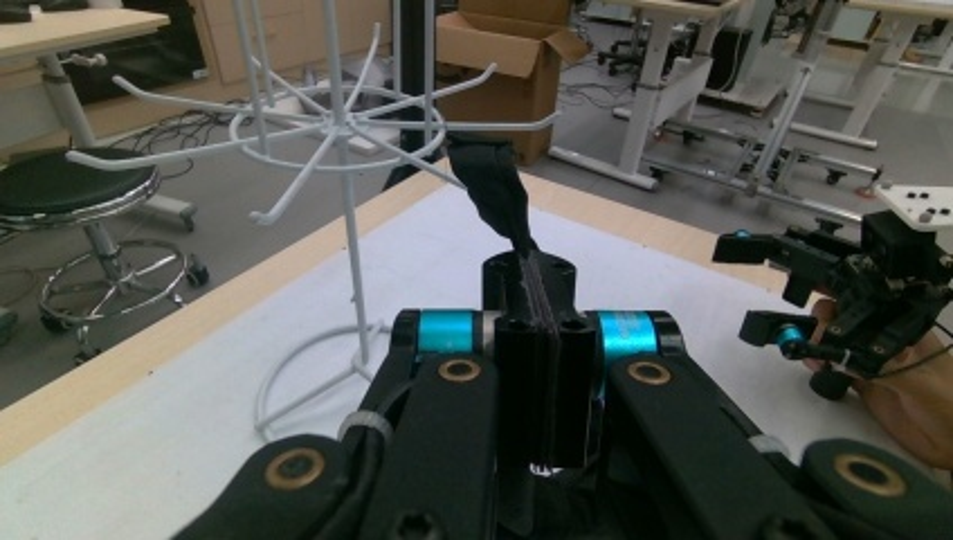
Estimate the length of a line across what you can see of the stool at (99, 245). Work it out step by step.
Real size ≈ 40.0 cm
Opposite edges: (53, 154), (132, 311)
Size in the image = √((132 − 53)² + (311 − 154)²) = 176 px
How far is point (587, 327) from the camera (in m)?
0.08
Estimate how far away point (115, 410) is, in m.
0.34
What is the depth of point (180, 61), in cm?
241.2
